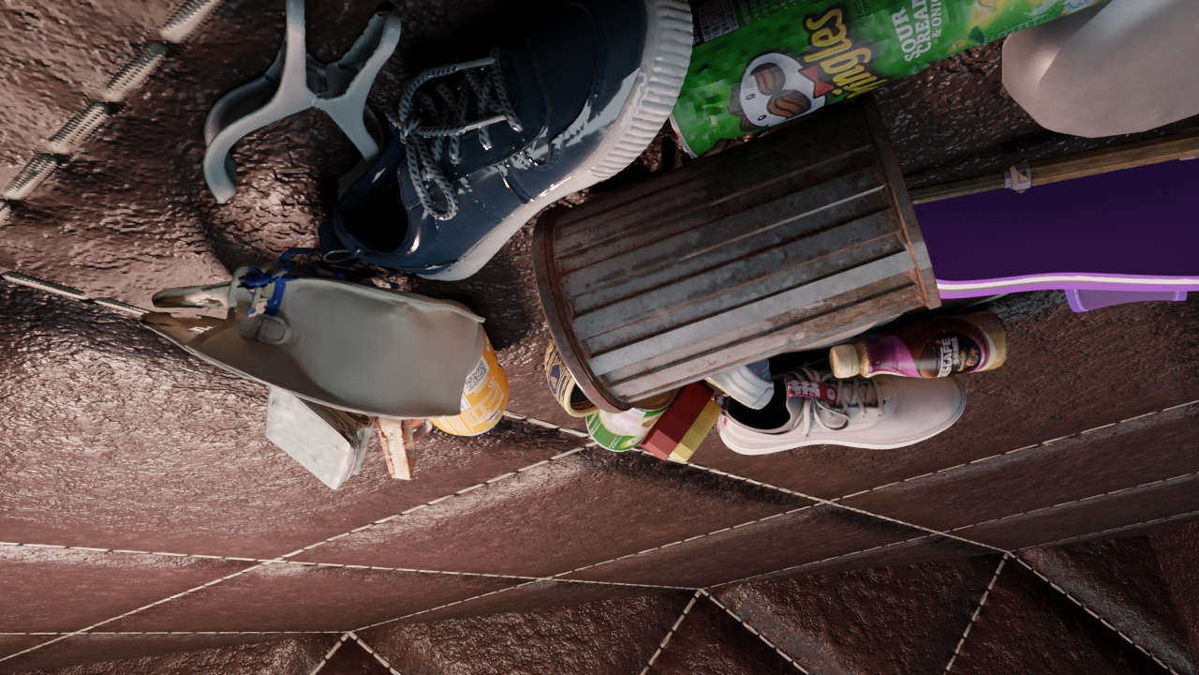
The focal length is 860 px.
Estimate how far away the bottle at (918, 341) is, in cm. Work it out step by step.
Edges: (829, 362), (1006, 337)
Physical size across the view ≈ 17.8 cm
Apparent size = √((1006 - 829)² + (362 - 337)²) = 179 px
Depth = focal length · physical size / apparent size = 860 · 17.8 / 179 = 85.5 cm
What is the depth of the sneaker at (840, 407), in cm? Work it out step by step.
Edges: (719, 415), (966, 402)
Physical size across the view ≈ 26.0 cm
Apparent size = √((966 - 719)² + (415 - 402)²) = 247 px
Depth = focal length · physical size / apparent size = 860 · 26.0 / 247 = 90.5 cm
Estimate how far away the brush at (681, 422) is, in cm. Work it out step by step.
Edges: (711, 388), (659, 458)
Physical size across the view ≈ 8.9 cm
Apparent size = √((711 - 659)² + (458 - 388)²) = 87 px
Depth = focal length · physical size / apparent size = 860 · 8.9 / 87 = 88.0 cm
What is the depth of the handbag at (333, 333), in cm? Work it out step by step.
Edges: (152, 296), (479, 362)
Physical size across the view ≈ 22.1 cm
Apparent size = √((479 - 152)² + (362 - 296)²) = 334 px
Depth = focal length · physical size / apparent size = 860 · 22.1 / 334 = 56.9 cm
